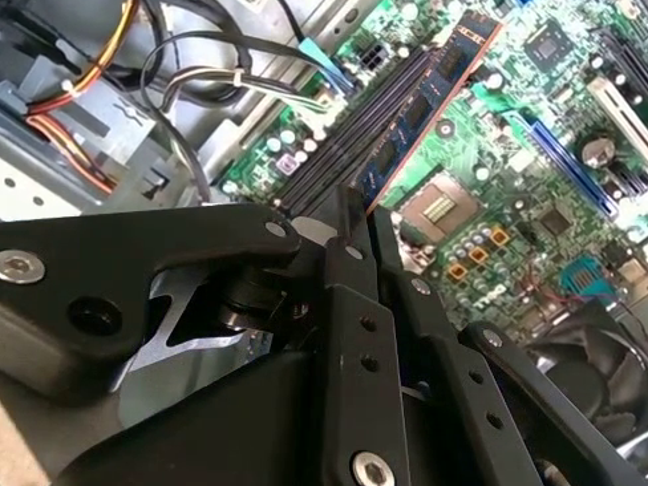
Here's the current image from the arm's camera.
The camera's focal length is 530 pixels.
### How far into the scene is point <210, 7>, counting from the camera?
25.0 centimetres.

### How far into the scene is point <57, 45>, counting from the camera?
25.0 centimetres.

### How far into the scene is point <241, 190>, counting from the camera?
33.7 centimetres.

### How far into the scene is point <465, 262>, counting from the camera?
36.7 centimetres.

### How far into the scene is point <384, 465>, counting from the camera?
6.4 centimetres.

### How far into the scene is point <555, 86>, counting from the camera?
30.6 centimetres.

